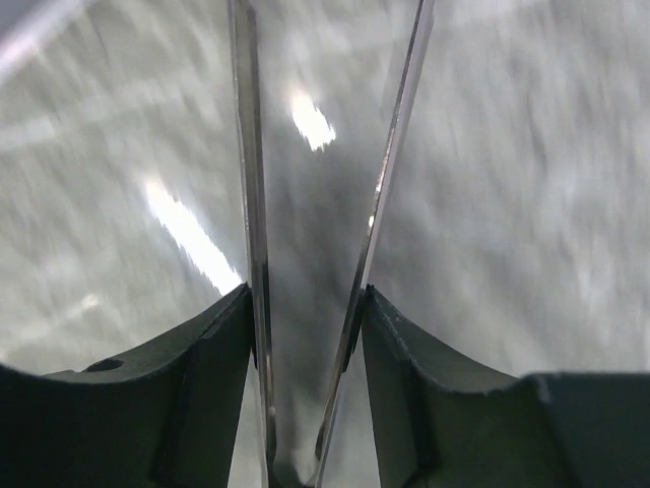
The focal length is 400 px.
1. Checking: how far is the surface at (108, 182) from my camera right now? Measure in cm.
14.8
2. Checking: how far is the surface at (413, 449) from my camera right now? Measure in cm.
6.3
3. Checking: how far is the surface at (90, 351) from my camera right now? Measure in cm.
16.1
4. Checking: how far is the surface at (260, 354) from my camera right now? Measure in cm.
15.8
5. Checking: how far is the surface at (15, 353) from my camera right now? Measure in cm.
16.2
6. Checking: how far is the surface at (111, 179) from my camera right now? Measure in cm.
14.8
